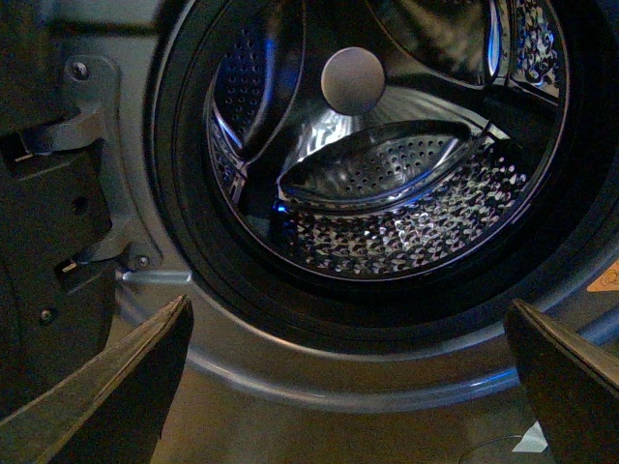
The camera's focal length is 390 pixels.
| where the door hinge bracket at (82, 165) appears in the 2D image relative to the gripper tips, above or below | above |
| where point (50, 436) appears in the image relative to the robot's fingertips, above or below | below |
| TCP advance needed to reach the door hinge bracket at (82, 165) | 14.3 centimeters |
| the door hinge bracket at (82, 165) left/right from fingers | 14.7 centimeters left |
